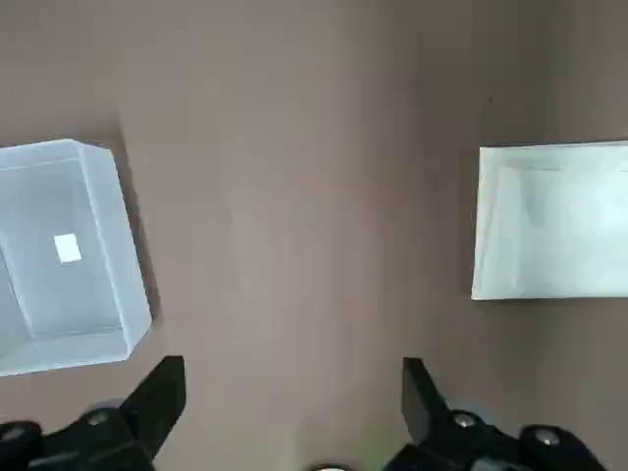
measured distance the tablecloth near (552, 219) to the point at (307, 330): 443 millimeters.
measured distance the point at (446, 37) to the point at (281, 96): 263 millimeters.
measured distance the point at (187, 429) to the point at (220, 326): 216 millimeters.
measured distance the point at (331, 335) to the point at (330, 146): 316 millimeters.
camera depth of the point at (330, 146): 596 millimeters.
